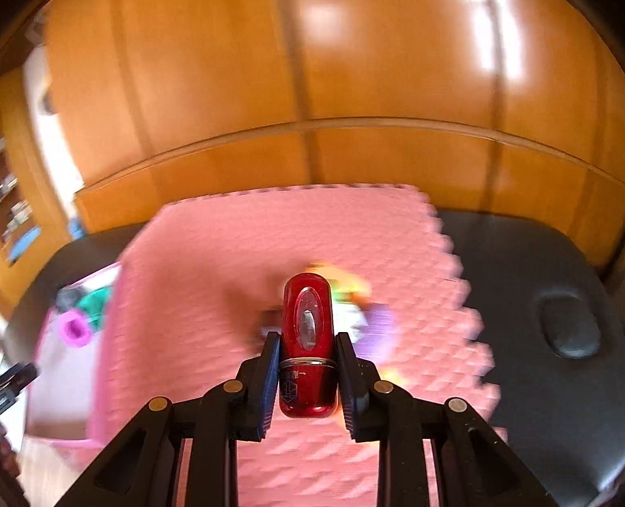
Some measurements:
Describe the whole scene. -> A black two-jawed gripper holds a shiny red, rounded object above a textured pink mat with toothed edges. Blurry colorful items lie on the mat behind it, and a pink-edged tray with a few objects sits to the left. The mat rests on a dark surface in front of a curved, glossy wood-paneled wall.
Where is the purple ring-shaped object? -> It is in the pink-edged tray on the left.
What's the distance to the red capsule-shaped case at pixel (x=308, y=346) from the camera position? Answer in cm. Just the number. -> 10.6
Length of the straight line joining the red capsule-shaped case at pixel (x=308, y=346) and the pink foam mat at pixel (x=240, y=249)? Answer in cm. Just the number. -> 28.1
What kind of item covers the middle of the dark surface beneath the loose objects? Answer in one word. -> Mat
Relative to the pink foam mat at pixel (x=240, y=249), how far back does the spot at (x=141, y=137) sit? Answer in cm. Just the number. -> 8.6
